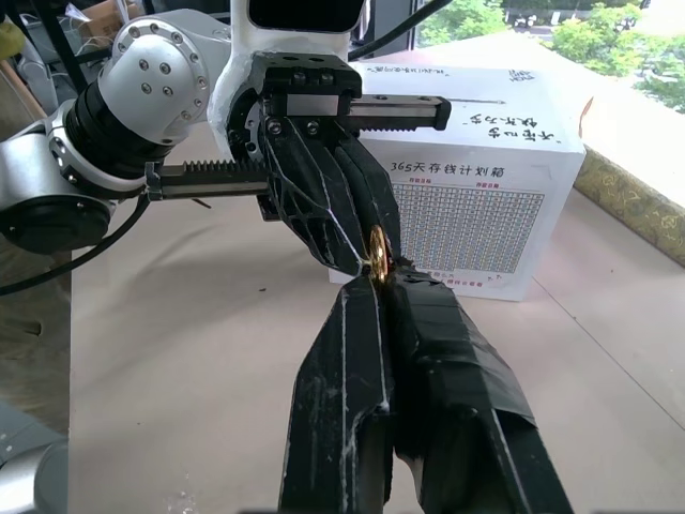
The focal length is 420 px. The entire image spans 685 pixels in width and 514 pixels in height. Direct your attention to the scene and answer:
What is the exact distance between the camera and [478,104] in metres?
0.342

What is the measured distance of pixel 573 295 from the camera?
0.382 meters

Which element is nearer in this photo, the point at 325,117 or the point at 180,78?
the point at 325,117

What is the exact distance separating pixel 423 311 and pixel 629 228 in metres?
0.479

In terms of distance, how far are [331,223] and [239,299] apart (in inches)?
10.79

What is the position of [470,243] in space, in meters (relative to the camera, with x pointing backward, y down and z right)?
(-0.364, -0.007, 0.117)

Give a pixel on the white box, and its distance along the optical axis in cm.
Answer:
(471,203), 34.0 cm

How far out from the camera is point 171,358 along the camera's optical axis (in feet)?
1.089

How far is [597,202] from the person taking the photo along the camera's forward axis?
470 millimetres

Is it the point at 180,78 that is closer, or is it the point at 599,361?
the point at 180,78

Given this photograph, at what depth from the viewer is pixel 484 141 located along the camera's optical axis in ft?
1.029

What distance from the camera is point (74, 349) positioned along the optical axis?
0.341 m

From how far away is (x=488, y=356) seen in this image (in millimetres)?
64

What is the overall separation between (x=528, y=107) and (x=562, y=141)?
0.155 feet

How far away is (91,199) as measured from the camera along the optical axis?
26.9 cm

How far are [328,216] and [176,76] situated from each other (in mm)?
156

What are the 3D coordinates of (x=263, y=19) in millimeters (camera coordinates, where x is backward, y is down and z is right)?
(-162, -90, -28)

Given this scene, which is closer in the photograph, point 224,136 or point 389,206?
point 389,206
